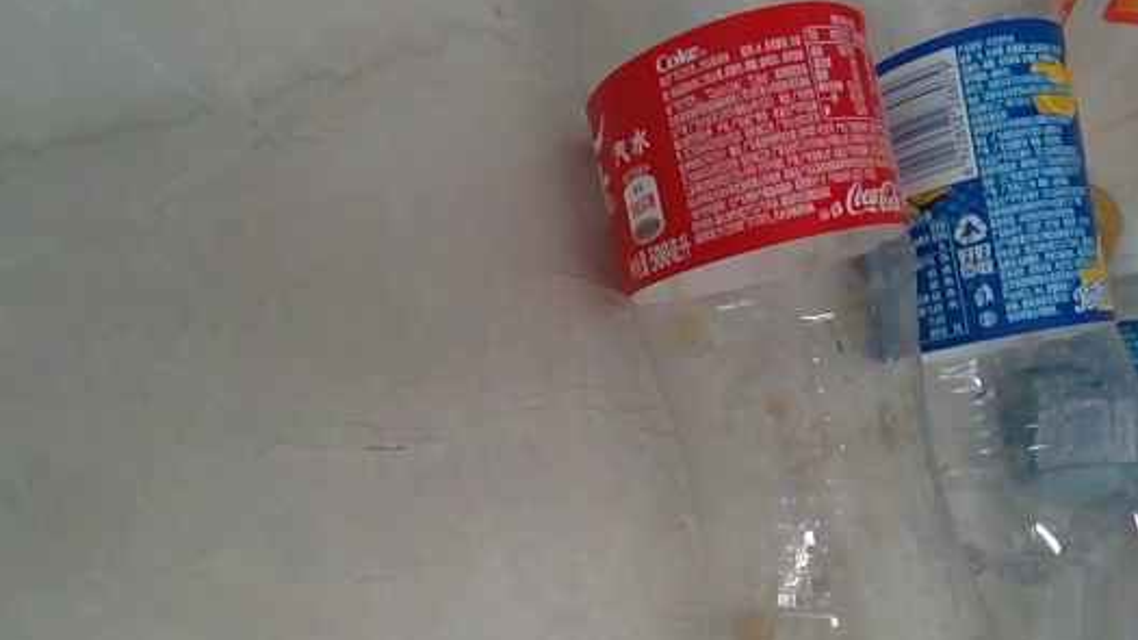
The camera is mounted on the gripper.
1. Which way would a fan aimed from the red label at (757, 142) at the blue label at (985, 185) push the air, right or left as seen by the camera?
right
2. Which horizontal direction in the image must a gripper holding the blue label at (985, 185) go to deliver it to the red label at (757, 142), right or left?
left
